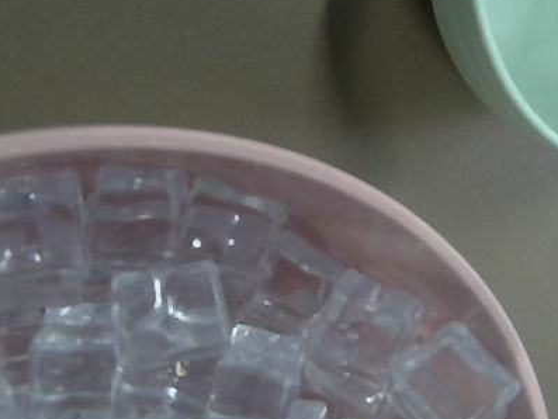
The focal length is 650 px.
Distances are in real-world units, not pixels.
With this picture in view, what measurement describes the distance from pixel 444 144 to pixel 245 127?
0.078 metres

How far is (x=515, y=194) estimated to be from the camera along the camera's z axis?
0.253 metres

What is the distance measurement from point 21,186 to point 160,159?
0.031 m

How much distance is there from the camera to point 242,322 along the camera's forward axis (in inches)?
6.78

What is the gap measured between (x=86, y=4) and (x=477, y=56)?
113 mm

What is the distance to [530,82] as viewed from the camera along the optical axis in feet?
0.770

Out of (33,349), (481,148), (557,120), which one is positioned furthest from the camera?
(481,148)

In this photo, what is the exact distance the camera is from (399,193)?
9.26 inches

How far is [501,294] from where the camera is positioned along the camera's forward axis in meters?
0.260

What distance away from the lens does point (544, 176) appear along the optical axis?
25.7 cm

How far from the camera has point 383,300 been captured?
177 mm

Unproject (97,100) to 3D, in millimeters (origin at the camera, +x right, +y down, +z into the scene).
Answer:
(-54, -32, 194)

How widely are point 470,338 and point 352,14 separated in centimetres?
11.2

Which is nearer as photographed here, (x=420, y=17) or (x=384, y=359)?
(x=384, y=359)

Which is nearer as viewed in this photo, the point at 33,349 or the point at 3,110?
the point at 33,349

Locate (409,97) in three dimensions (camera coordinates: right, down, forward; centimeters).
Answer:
(4.7, -4.0, 22.9)

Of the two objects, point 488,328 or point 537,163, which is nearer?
point 488,328

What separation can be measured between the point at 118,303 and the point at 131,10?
0.088 metres

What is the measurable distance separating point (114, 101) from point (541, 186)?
0.169 metres

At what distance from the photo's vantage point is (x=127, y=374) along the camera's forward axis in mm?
162

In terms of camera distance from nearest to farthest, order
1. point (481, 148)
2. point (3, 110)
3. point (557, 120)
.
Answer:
point (3, 110) → point (557, 120) → point (481, 148)

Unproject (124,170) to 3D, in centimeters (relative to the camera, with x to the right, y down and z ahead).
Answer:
(-3.6, -0.9, 15.5)

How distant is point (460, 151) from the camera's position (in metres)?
0.241
